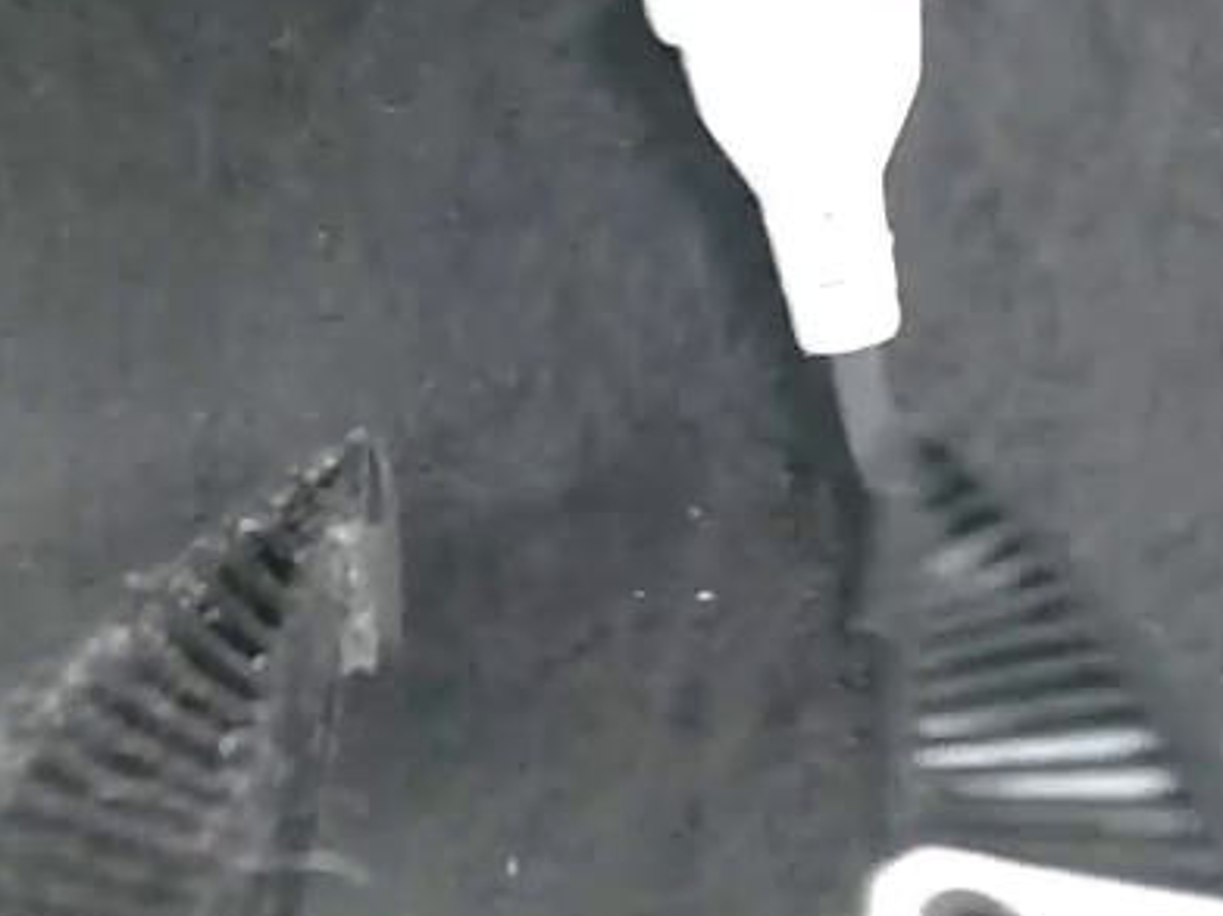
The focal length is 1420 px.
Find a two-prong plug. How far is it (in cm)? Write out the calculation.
Pixel: (799, 79)
Endpoints: (698, 108), (919, 5)
Size in the image = √((919 − 698)² + (108 − 5)²) = 244 px
Physical size ≈ 2.1 cm
Distance = focal length × physical size ÷ size in the image = 1420 × 2.1 ÷ 244 = 12.2 cm
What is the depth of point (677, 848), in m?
0.167
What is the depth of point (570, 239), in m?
0.136
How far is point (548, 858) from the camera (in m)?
0.165
